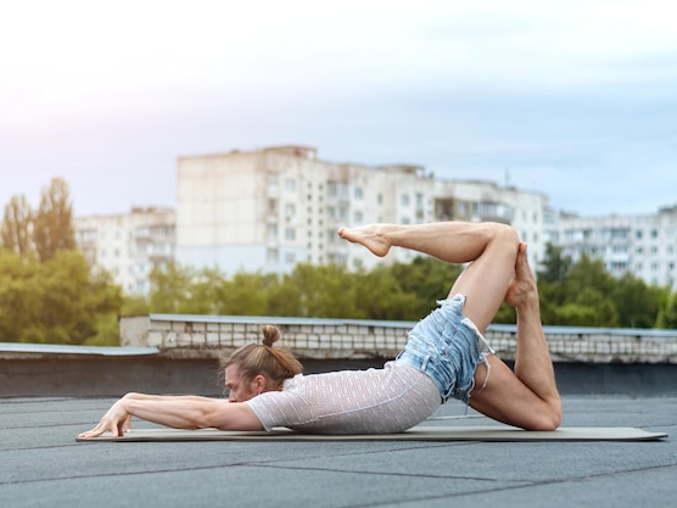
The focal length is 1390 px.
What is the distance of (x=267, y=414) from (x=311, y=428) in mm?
302

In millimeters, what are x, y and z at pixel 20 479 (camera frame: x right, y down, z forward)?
(-1134, 803, 4942)

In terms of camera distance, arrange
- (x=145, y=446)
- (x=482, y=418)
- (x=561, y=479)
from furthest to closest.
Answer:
(x=482, y=418) > (x=145, y=446) > (x=561, y=479)

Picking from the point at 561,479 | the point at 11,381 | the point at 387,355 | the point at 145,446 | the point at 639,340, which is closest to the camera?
the point at 561,479

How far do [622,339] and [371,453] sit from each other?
15341 millimetres

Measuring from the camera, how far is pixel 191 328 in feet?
49.6

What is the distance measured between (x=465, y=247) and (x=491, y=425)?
1837 millimetres

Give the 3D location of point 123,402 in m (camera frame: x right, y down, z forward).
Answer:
(-0.99, 0.69, 6.40)

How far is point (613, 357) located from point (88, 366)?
8597 mm

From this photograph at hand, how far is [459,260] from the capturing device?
6.78 m

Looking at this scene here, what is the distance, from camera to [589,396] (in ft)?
52.2

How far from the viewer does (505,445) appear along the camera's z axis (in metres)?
6.38

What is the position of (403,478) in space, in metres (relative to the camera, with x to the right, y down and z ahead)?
(0.23, 0.79, 4.89)

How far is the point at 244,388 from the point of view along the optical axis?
6.49 meters

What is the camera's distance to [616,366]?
19398 millimetres

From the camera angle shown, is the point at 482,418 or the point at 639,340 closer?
the point at 482,418

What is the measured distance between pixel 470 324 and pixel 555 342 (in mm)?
12925

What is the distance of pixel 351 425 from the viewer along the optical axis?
666 cm

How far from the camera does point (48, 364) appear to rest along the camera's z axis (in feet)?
42.9

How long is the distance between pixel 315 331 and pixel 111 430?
32.2ft

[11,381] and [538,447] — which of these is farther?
[11,381]

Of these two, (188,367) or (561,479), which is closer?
(561,479)

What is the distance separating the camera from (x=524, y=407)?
22.9 ft
